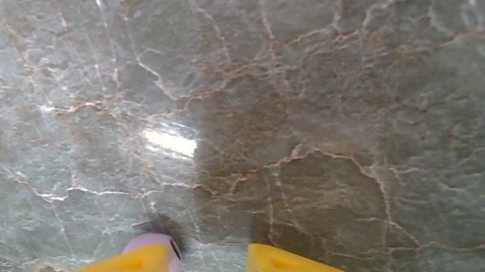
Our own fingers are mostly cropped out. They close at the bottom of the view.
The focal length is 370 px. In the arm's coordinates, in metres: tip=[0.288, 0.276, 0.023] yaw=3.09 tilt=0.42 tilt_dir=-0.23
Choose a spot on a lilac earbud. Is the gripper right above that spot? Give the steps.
Lilac earbud: at (174, 262)
Where the gripper would land: (216, 245)
Gap right in the picture ≈ -0.011 m
Gap up in the picture ≈ -0.008 m
Picture right, in the arm's axes = (cos(yaw), sin(yaw)) = (cos(3.09), sin(3.09)) = (-0.999, 0.052)
Picture up, in the arm's axes = (-sin(yaw), cos(yaw)) = (-0.052, -0.999)
Move = gap right * picture right + gap up * picture up = -0.011 * (-0.999, 0.052) + (-0.008) * (-0.052, -0.999) = (0.011, 0.007) m
Target = tip + move = (0.288, 0.276) + (0.011, 0.007) = (0.299, 0.283) m
Distance to move = sqrt(0.011^2 + 0.007^2) = 0.013 m
Lined up (within 0.02 m)? 0.013 < 0.02, so yes
